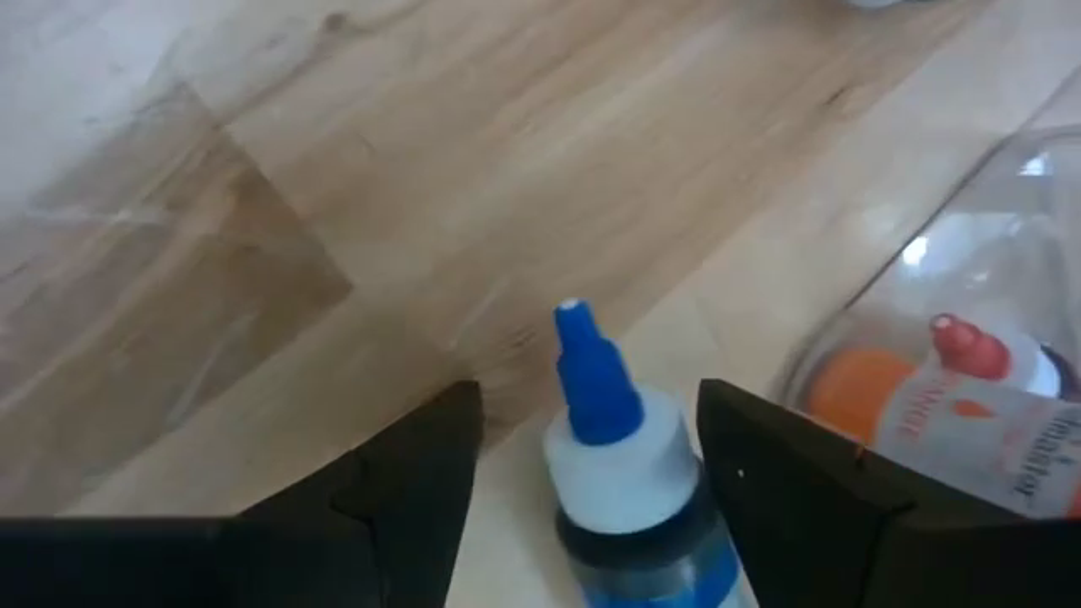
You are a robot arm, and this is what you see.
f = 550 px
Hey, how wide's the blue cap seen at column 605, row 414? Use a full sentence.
The true width of the blue cap seen at column 605, row 414 is 11 mm.
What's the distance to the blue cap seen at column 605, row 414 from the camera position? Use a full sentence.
From the lens, the blue cap seen at column 605, row 414 is about 97 mm away.
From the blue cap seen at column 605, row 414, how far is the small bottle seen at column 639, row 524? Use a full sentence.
Measured in 3D, the distance from the blue cap seen at column 605, row 414 to the small bottle seen at column 639, row 524 is 21 mm.
